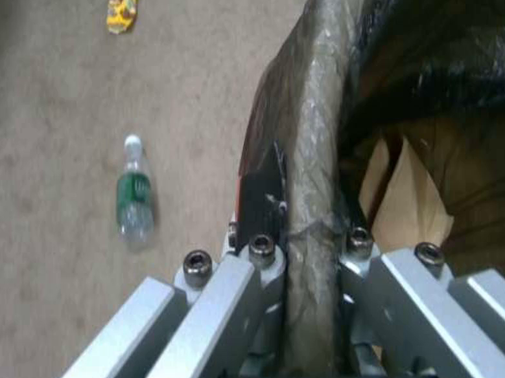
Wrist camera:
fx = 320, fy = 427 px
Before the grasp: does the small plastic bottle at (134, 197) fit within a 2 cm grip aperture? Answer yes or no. no
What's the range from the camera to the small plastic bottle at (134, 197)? 509 mm
